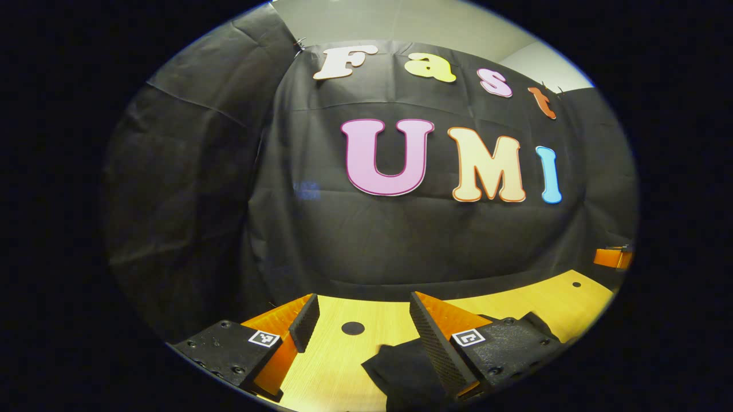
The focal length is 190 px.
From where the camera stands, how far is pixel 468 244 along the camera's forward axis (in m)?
0.548

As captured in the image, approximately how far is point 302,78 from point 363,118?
1.412 ft

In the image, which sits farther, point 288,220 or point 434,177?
point 288,220

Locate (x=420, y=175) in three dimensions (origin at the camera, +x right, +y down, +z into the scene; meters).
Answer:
(0.169, -0.117, 0.546)

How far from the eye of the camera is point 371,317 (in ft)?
1.170

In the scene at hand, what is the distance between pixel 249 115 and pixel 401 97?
555mm

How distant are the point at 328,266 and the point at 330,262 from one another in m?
0.021

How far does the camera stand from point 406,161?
0.550m

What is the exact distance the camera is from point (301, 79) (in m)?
0.590

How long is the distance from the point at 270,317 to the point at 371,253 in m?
0.519

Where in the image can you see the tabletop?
[343, 355]

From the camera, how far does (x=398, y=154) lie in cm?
55.5

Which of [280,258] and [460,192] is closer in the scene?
[460,192]

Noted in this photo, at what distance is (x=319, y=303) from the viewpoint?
40.0 cm

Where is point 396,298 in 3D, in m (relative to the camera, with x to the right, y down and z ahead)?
(0.112, 0.385, 0.591)

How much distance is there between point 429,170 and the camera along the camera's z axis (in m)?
0.542

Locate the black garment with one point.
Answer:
[401, 372]

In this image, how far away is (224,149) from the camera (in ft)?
1.267
